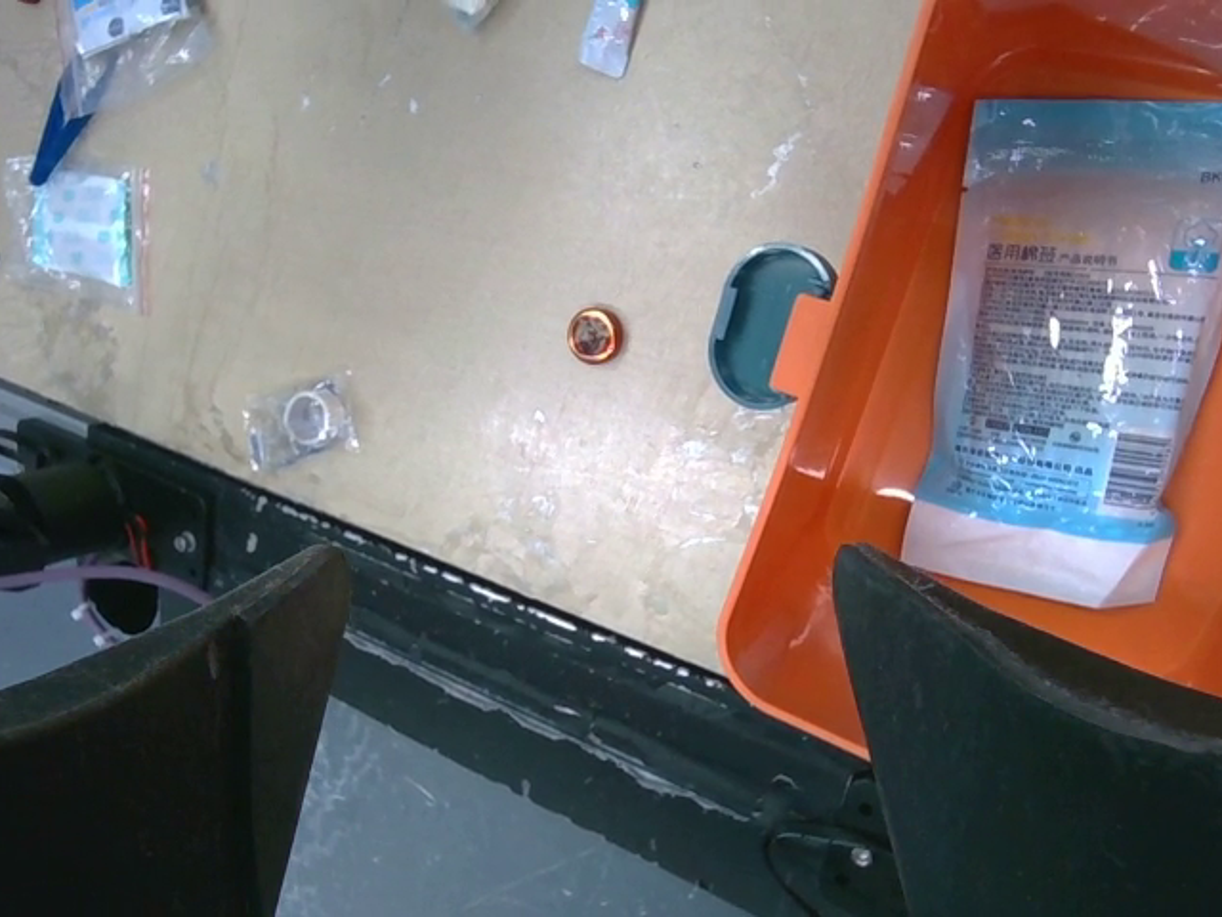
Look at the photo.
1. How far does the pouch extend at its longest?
around 17.5 centimetres
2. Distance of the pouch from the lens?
around 28.6 centimetres
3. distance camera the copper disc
around 38.6 centimetres
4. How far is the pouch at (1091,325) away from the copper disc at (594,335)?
around 20.0 centimetres
